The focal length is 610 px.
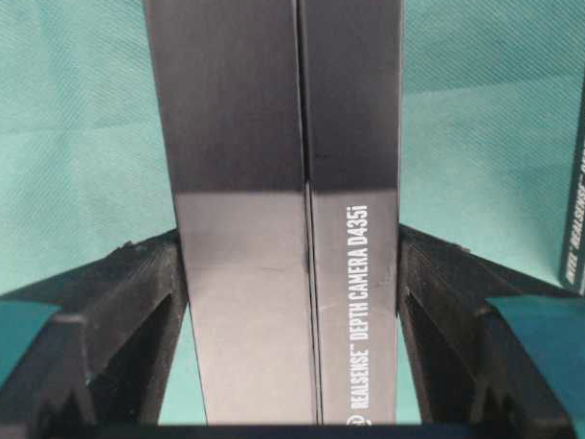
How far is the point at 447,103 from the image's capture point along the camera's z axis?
0.225m

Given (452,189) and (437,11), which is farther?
(452,189)

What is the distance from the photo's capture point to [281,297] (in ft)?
0.462

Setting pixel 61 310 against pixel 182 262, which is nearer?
pixel 61 310

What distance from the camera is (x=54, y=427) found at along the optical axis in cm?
7.9

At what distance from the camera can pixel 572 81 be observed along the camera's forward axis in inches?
8.80

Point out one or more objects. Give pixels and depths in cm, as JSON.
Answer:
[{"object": "black box", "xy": [274, 182], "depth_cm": 13.0}]

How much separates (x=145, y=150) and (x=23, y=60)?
2.00 inches

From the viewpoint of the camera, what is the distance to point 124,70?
0.687 ft

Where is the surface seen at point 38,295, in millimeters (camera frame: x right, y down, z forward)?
(-44, 13, 104)

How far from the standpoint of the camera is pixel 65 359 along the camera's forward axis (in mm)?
88

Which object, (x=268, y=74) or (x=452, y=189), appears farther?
(x=452, y=189)

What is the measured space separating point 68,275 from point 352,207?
0.197 feet

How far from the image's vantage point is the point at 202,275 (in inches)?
5.46

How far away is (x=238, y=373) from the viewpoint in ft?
0.486

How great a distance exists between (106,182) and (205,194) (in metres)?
0.112

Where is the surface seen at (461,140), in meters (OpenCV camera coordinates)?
(0.064, -0.030, 0.232)
